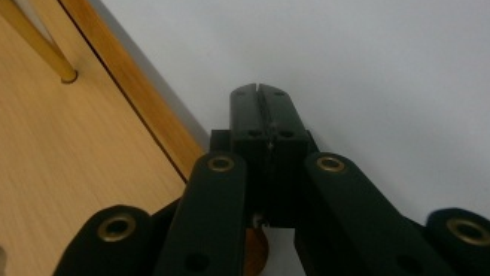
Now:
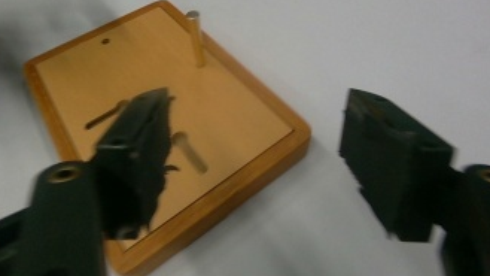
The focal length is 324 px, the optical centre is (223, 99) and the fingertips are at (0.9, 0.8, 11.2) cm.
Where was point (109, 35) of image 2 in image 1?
out of view
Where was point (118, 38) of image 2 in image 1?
out of view
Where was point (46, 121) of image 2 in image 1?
out of view
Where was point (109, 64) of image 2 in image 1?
out of view
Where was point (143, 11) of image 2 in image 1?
out of view
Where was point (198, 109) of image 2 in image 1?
[45, 185]
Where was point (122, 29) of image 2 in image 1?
out of view
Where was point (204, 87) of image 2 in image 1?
[67, 128]
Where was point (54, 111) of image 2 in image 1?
out of view
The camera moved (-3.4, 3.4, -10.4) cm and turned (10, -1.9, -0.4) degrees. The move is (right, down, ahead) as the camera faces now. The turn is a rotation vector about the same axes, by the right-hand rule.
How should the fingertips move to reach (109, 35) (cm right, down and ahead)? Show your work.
Same point in image 1: out of view, so can't triangulate
Depth ≈ 24.3 cm
Right of the camera = (x - centre x) · depth / focal length = (109 - 223) · 24.3 / 324 = -8.6 cm
Down from the camera = (y - centre y) · depth / focal length = (35 - 99) · 24.3 / 324 = -4.8 cm
Offset = (right, down, depth) - fingertips = (-8.6, -4.8, 24.3) - (0.9, 0.8, 11.2) = (-9.5, -5.6, 13.1) cm
Between the fingers? no
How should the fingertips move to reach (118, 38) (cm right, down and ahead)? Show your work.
Same point in image 1: out of view, so can't triangulate
Depth ≈ 23.9 cm
Right of the camera = (x - centre x) · depth / focal length = (118 - 223) · 23.9 / 324 = -7.7 cm
Down from the camera = (y - centre y) · depth / focal length = (38 - 99) · 23.9 / 324 = -4.5 cm
Offset = (right, down, depth) - fingertips = (-7.7, -4.5, 23.9) - (0.9, 0.8, 11.2) = (-8.6, -5.3, 12.7) cm
Between the fingers? no
